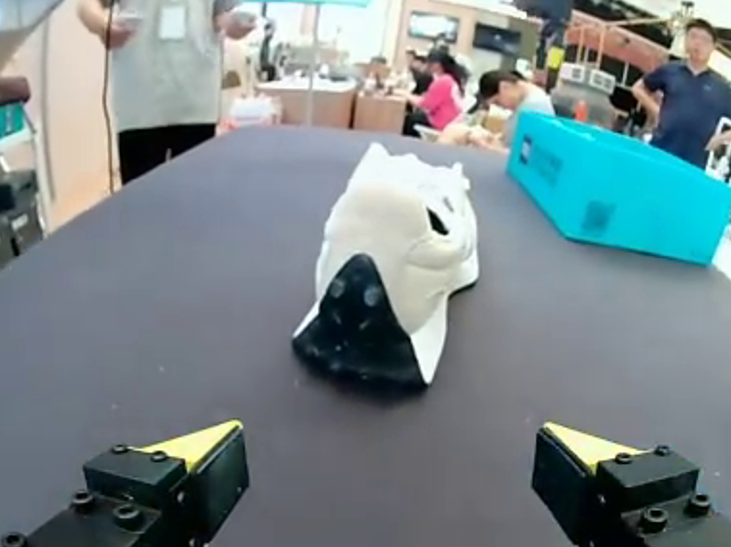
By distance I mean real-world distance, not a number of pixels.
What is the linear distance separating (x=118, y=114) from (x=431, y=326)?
3.833 feet

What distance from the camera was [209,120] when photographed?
1.139 meters

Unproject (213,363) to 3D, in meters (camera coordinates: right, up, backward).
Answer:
(-0.099, -0.057, -0.246)

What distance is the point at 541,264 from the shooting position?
0.421 m

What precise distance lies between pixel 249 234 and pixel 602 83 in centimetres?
560.0

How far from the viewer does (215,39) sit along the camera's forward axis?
3.406ft

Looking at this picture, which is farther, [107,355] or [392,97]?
[392,97]

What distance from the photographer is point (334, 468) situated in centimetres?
18.9

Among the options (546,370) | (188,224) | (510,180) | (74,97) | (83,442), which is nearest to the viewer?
(83,442)

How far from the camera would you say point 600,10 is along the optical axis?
15.096 ft

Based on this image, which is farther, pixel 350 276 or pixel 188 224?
pixel 188 224

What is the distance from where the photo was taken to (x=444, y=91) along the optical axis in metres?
3.153

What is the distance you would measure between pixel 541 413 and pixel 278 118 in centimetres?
254.1

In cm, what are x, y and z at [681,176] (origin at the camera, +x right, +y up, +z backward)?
(44.0, 14.1, -43.1)

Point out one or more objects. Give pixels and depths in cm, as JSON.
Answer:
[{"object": "shoe", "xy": [384, 260], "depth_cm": 20.6}]

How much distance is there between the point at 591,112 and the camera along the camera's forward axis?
442.2 cm

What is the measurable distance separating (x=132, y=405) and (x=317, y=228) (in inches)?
11.24

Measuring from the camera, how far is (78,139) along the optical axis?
2.566 metres
